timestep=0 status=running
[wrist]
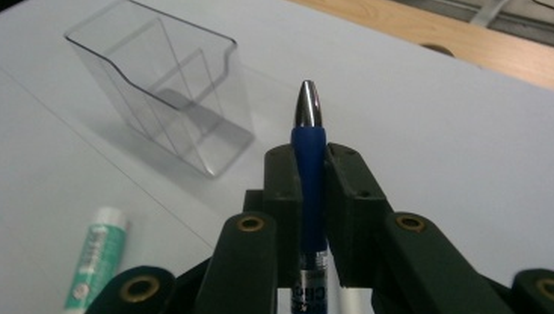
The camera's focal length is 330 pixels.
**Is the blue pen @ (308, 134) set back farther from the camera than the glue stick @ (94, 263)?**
nope

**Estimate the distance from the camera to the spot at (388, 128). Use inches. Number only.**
11.5

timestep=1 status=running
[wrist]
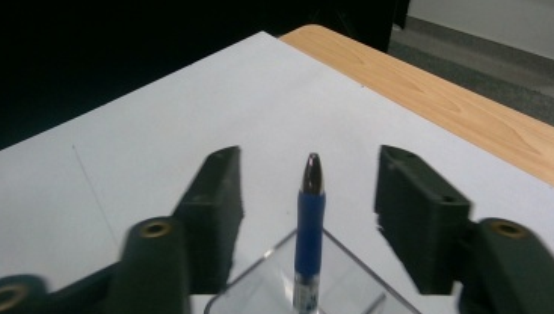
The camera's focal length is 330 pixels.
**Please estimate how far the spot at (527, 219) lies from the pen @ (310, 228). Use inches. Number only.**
8.1

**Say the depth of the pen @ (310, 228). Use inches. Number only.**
5.4

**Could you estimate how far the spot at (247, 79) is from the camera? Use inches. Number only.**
16.2

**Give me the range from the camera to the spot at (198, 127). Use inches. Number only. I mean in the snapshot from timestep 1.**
14.1

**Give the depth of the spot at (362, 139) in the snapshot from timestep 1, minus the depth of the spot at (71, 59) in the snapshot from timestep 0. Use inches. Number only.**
-3.2

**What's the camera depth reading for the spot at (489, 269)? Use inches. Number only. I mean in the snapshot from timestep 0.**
8.5

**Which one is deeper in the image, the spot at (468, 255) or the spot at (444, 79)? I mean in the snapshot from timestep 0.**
spot at (444, 79)

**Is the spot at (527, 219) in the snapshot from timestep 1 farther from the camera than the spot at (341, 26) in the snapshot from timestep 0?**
nope

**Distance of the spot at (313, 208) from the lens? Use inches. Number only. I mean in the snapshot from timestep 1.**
5.3

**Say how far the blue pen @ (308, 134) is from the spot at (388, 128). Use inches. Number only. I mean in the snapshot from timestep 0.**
8.5

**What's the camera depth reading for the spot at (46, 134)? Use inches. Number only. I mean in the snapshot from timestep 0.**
13.0

